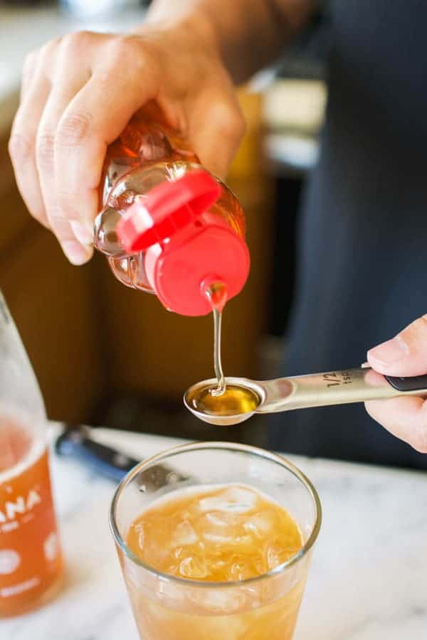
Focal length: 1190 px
[request] Estimate depth: the clear plastic bottle at (169, 220).
[reply] 40.4 cm.
[request] need width of the red bottle cap at (185, 244)
[reply] 3.1 cm.
[request] need width of the clear plastic bottle at (169, 220)
[reply] 5.1 cm.
[request] Can u tell how long the red bottle cap at (185, 244) is
[reply] 4.7 cm.
[request] The red flip-top lid at (167, 210) length?
[reply] 3.8 cm.
